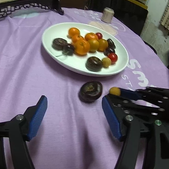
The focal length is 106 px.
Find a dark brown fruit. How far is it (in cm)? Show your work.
Location: (90, 91)
Opposite edges: (79, 92), (102, 92)
Apparent size = 102 − 79 = 23 px
Real size ≈ 4.2 cm
Depth = focal length × real size ÷ apparent size = 106 × 4.2 ÷ 23 = 19.4 cm
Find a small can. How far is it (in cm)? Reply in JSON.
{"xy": [107, 15], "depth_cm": 53.8}
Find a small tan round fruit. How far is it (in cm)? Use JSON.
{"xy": [114, 91], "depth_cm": 19.2}
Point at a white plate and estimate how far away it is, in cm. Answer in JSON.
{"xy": [53, 56], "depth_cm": 21.3}
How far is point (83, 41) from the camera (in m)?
0.262
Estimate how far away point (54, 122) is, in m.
0.155
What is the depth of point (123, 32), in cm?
49.6
